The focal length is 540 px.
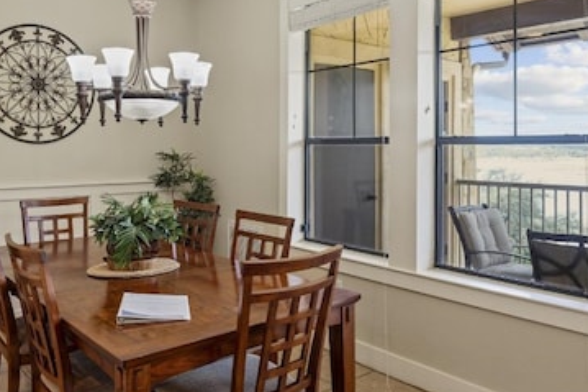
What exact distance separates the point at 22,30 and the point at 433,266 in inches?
132

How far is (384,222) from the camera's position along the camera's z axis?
3668 mm

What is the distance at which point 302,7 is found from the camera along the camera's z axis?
3749mm

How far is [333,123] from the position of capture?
3.90 metres

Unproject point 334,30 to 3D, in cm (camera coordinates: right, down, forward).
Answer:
(29, -119, 381)

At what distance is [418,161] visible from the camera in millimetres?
3187

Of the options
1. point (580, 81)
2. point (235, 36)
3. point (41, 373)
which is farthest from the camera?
point (235, 36)

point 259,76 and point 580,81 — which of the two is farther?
point 259,76

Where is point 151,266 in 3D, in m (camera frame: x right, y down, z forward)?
(-0.72, 0.35, 2.68)

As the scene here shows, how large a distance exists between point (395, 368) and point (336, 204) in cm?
115

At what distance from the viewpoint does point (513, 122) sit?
2.99m

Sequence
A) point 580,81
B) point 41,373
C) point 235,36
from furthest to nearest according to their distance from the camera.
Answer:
point 235,36 > point 580,81 > point 41,373

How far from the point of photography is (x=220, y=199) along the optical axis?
4708 millimetres

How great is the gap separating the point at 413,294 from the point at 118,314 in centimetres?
188

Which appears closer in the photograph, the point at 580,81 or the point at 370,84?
the point at 580,81

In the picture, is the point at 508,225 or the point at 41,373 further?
the point at 508,225

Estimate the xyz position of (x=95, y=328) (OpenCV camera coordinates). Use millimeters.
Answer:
(-690, 457, 1849)

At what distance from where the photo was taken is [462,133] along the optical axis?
10.5ft

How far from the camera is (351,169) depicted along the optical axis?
3.84m

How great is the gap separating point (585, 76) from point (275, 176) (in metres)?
2.14

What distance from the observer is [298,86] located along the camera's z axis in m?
3.96

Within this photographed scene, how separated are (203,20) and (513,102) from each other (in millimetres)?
2870

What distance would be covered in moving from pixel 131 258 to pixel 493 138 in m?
2.01
